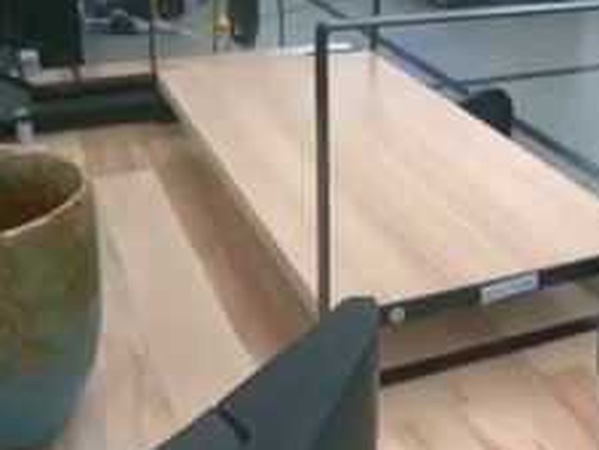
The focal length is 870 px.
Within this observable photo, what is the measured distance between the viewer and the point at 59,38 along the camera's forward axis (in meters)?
1.051

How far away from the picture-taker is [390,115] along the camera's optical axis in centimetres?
64.5

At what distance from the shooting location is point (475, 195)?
0.518 m

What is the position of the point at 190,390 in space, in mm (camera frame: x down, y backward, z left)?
(79, -432, 51)

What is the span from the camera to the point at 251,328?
1.564 ft

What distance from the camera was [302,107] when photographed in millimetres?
656

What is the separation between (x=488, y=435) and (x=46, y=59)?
2.728ft

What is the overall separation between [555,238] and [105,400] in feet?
0.810

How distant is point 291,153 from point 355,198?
78 millimetres

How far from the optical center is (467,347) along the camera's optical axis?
0.454 meters

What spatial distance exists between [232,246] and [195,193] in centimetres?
9.0

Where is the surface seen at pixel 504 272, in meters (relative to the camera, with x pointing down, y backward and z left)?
(0.025, -0.436, -0.105)

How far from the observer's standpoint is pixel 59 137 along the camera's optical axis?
0.738 meters

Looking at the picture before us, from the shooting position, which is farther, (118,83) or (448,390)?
(118,83)

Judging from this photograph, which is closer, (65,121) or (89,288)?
(89,288)

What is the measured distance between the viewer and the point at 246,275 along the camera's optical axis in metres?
0.529

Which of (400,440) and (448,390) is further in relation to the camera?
(448,390)

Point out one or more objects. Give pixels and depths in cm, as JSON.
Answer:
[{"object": "shelf board", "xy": [384, 187], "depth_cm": 52.7}]
